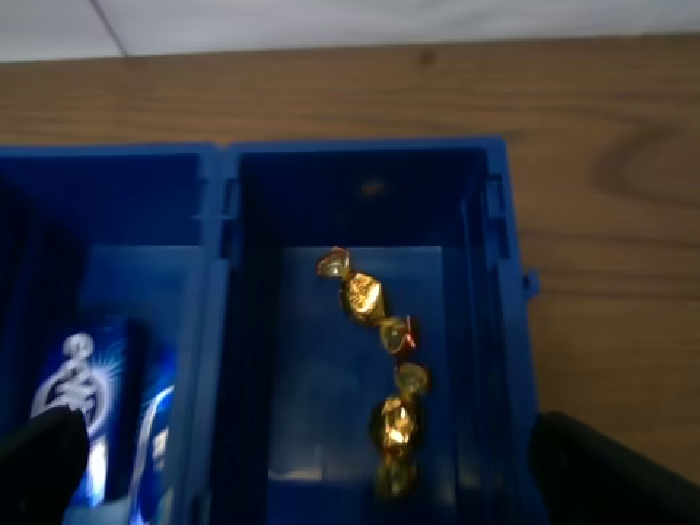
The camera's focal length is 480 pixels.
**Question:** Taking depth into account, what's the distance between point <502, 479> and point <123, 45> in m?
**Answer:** About 0.306 m.

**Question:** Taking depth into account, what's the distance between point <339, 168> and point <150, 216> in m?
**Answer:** About 0.094 m.

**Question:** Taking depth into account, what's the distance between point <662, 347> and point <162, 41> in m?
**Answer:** About 0.315 m.

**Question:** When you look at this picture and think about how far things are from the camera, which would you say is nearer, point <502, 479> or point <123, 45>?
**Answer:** Point <502, 479>.

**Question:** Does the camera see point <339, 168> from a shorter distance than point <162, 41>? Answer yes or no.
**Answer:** Yes.

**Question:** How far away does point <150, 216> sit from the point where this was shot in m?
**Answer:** About 0.214 m.

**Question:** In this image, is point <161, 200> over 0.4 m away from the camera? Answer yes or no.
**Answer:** No.

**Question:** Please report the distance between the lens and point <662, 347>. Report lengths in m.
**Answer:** About 0.226 m.

